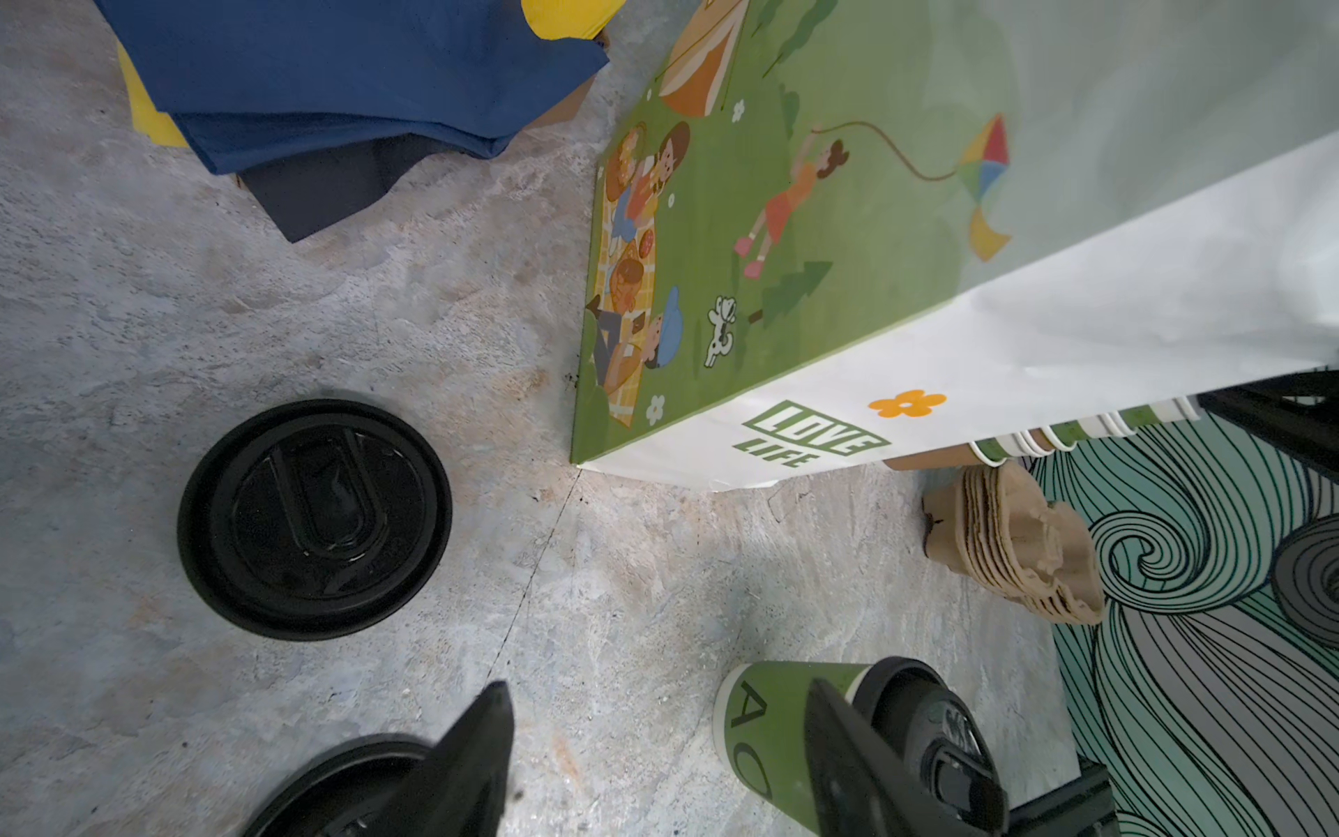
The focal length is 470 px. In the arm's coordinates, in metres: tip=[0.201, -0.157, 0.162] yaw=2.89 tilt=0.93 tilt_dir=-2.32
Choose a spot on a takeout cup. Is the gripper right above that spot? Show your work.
Takeout cup: at (760, 725)
Spot straight below the gripper: (470, 641)
Error right in the image ≈ 0.141 m
Error up in the image ≈ -0.042 m
Image right, in the arm's axes = (cos(yaw), sin(yaw)) = (cos(2.89), sin(2.89)) = (-0.969, 0.249)
Image up, in the arm's axes = (-sin(yaw), cos(yaw)) = (-0.249, -0.969)
Move = error right * image right + error up * image up = 0.141 * (-0.969, 0.249) + (-0.042) * (-0.249, -0.969) = (-0.126, 0.076) m
New position = tip + move = (0.201, -0.157) + (-0.126, 0.076) = (0.075, -0.081) m
Length of the move = sqrt((-0.126)^2 + 0.076^2) = 0.147 m
Lined up (within 0.02 m)? 0.147 >= 0.02, so no
